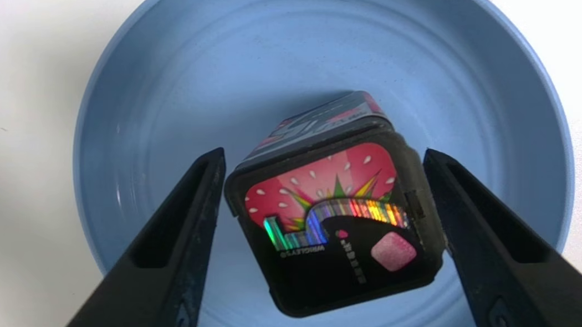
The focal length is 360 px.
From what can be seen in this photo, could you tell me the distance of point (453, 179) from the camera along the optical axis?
0.100 m

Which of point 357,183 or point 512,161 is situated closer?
point 357,183

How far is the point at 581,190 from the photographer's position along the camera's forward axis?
15.6 centimetres

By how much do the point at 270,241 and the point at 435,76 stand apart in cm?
9.9

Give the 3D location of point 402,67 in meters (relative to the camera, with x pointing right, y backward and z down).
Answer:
(0.046, -0.148, -0.040)

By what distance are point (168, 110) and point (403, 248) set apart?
0.396 feet

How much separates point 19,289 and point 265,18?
229 mm

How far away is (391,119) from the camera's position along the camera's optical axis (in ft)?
0.508

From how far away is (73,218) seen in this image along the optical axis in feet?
0.672

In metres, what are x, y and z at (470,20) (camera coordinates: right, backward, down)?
(0.063, -0.124, -0.050)

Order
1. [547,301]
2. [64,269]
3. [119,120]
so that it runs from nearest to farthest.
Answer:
1. [547,301]
2. [119,120]
3. [64,269]

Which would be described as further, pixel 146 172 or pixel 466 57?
pixel 146 172

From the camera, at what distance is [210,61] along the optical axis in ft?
0.515

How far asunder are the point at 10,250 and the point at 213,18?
194 millimetres

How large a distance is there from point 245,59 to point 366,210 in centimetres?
9.3

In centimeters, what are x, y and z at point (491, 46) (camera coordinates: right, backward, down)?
(7.2, -12.7, -4.2)

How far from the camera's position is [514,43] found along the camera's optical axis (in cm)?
12.0

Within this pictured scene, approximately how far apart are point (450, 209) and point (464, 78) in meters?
0.069

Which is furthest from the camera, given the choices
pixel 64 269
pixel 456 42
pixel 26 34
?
pixel 64 269

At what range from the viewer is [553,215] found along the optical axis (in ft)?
0.451

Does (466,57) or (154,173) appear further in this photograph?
(154,173)

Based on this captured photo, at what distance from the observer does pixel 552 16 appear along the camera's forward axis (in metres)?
0.140

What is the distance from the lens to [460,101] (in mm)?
147
